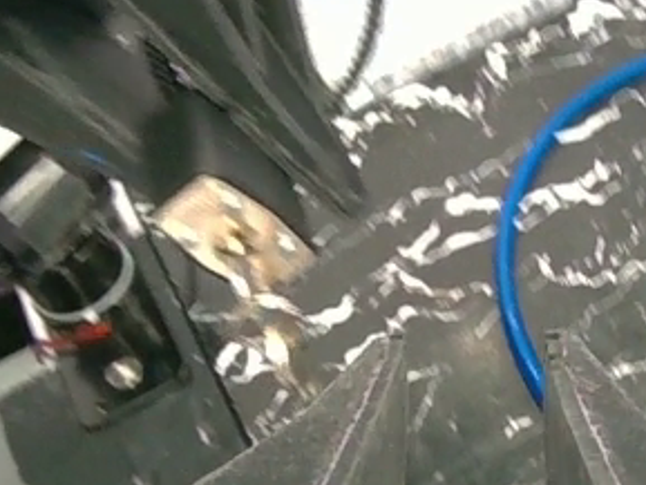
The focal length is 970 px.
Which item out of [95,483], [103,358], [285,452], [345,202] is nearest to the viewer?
[285,452]

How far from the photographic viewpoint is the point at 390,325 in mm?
597

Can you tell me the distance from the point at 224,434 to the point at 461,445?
0.140 metres

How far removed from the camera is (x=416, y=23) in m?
0.700

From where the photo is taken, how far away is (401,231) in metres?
0.633

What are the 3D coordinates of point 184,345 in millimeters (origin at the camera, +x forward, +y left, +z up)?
(623, 83, -63)

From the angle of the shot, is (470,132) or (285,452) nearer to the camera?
(285,452)

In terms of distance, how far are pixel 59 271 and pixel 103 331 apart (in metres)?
0.054

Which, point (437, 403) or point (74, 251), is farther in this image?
point (74, 251)

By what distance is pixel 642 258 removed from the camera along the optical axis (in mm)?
576

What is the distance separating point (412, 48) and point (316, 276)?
184 mm

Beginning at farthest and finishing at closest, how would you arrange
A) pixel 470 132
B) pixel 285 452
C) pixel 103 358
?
pixel 470 132 > pixel 103 358 > pixel 285 452

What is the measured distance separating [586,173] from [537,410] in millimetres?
172

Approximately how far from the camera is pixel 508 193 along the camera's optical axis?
2.038 ft

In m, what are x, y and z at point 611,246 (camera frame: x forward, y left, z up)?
(0.586, -0.180, -0.003)

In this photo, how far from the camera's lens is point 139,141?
0.681ft

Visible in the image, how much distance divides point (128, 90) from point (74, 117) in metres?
0.022

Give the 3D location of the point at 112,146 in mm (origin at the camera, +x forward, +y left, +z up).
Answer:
(208, 42, 20)

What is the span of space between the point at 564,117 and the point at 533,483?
0.846ft

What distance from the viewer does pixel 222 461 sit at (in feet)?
1.889

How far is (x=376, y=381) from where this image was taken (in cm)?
12.2

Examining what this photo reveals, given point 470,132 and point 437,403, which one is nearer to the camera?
point 437,403

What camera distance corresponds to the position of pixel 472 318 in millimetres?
582
